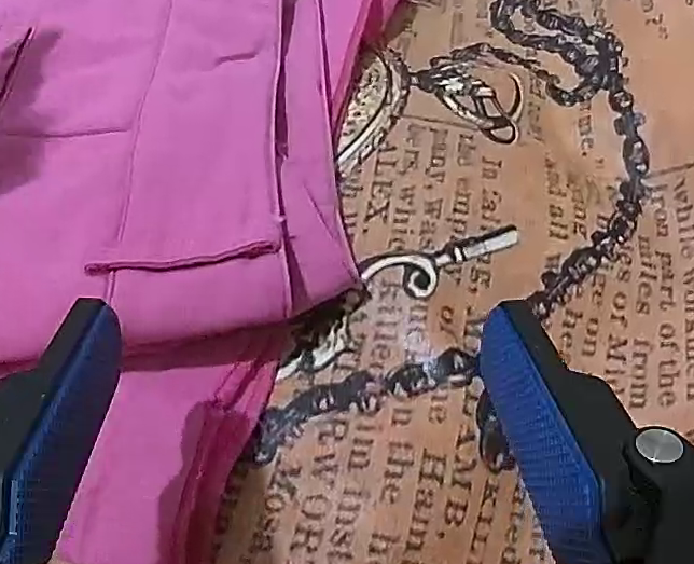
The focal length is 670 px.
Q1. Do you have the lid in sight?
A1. No.

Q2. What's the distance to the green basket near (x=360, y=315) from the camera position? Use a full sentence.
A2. I can't tell, because I don't see any green basket.

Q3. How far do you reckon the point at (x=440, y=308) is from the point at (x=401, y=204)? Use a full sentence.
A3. The actual distance between the point at (x=440, y=308) and the point at (x=401, y=204) is close to 37 mm.

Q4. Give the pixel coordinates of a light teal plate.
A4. I can't see the light teal plate here.

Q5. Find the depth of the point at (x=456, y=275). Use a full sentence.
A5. From the viewpoint of this photo, the point at (x=456, y=275) is 183 mm away.

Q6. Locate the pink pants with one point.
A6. (x=144, y=169)

